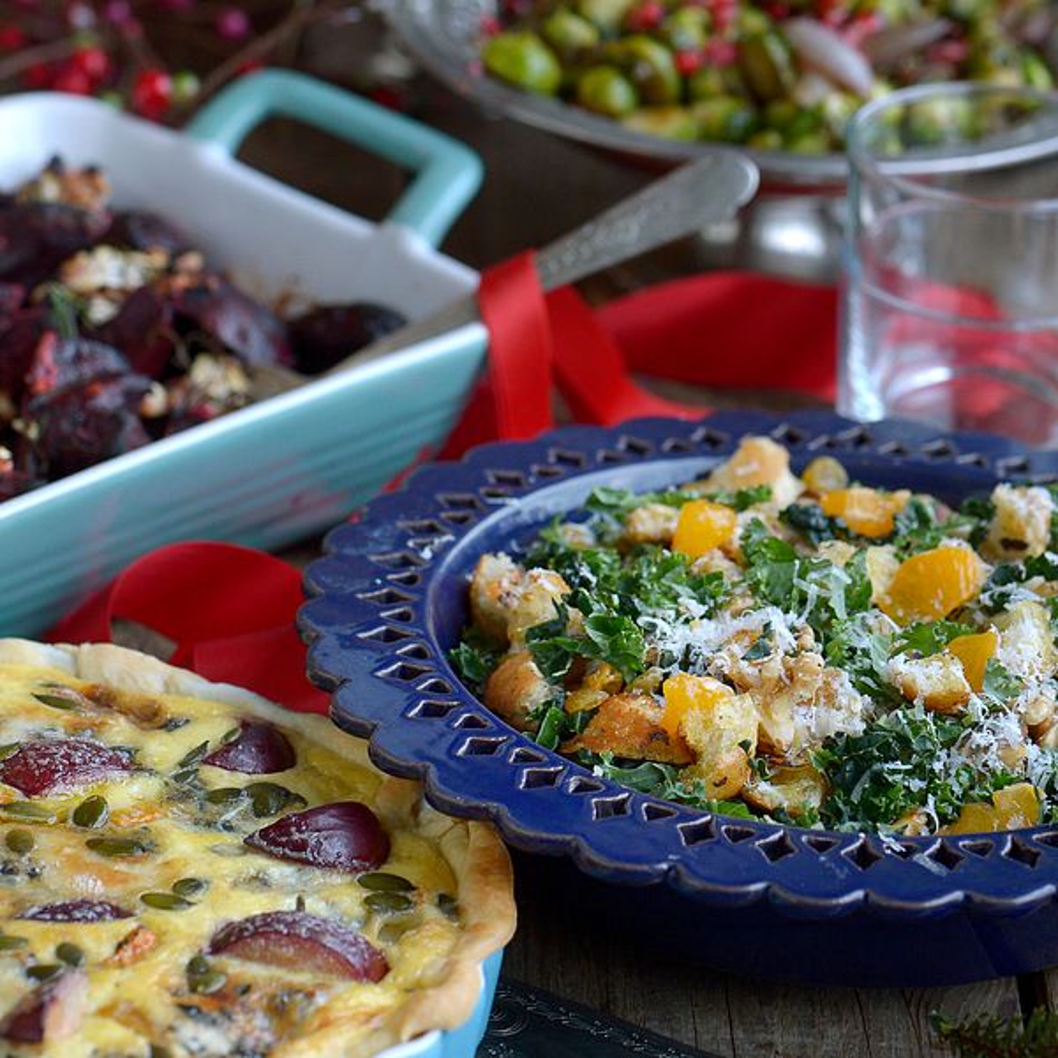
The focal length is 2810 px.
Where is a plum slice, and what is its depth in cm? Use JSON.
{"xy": [300, 946], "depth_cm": 66.3}
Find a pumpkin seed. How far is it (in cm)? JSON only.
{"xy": [117, 847], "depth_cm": 69.2}
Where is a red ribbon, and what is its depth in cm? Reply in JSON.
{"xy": [505, 402], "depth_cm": 94.1}
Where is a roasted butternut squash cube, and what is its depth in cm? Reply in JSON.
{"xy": [702, 528], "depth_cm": 79.6}
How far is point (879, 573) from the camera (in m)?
0.78
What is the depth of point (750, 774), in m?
0.72
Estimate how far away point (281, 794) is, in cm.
72.2
